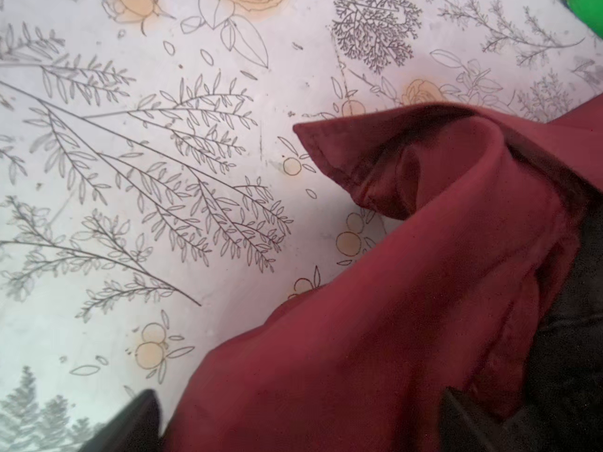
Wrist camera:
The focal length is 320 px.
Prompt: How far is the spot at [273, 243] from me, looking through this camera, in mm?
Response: 141

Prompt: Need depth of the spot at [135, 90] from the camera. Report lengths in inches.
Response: 5.1

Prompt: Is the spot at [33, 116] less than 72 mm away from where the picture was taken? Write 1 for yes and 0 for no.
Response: 0

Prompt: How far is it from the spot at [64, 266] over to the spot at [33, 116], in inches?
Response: 2.2

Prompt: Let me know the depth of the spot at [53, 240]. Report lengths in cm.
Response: 11.7

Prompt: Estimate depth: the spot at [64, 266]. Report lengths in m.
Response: 0.117

